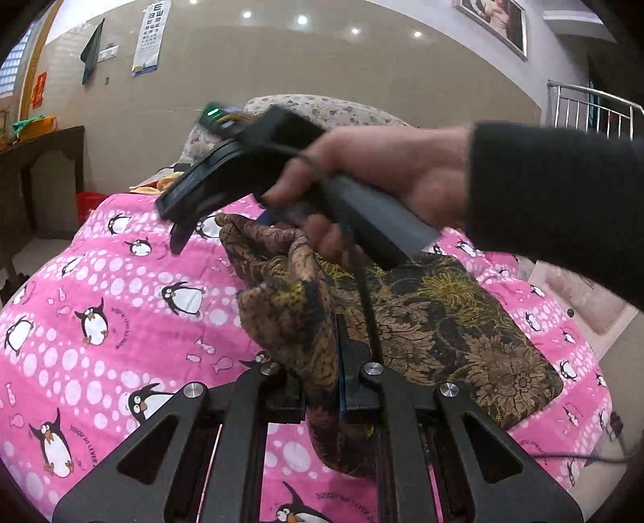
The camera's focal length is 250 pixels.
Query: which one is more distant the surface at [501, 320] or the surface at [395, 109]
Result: The surface at [395, 109].
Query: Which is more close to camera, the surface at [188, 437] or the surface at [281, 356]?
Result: The surface at [188, 437].
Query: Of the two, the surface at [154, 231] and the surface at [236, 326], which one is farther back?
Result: The surface at [154, 231].
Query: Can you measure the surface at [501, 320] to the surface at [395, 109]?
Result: 50.7 inches.
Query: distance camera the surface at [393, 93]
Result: 43.2 inches.
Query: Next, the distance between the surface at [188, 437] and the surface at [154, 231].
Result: 13.9 inches.
